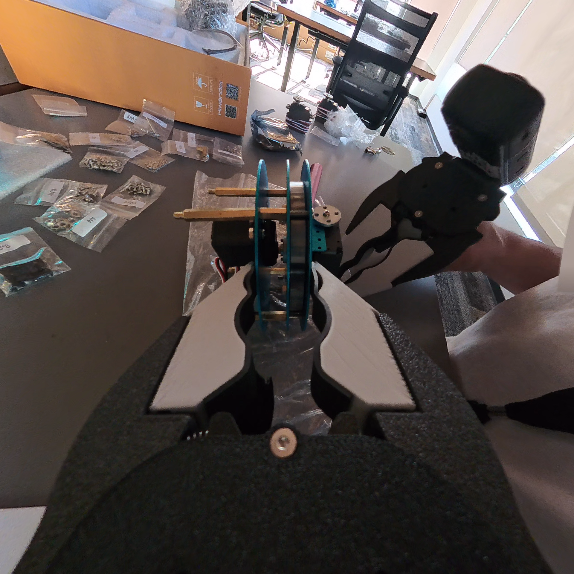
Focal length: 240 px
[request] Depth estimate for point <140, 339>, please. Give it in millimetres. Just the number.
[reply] 176
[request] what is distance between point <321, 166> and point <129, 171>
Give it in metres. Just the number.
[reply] 0.259
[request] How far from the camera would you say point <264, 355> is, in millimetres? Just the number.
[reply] 194
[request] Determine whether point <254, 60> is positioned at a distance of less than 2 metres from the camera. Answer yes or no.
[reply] No
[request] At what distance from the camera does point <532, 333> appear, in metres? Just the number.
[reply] 0.200
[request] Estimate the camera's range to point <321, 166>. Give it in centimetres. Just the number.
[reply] 37.6
